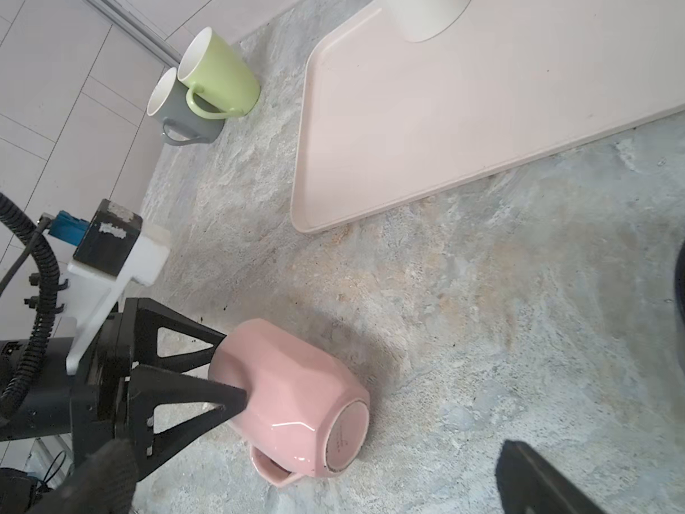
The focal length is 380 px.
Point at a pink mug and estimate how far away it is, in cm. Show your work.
Location: (304, 421)
Edges: (228, 335), (345, 468)
Span in pixels = sqrt((345 - 228)^2 + (468 - 335)^2) = 177 px
True span: about 12.6 cm
Distance = focal length * true span / span in pixels = 380 * 12.6 / 177 = 27.1 cm
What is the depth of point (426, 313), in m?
0.288
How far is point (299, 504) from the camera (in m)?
0.303
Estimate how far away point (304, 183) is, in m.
0.439
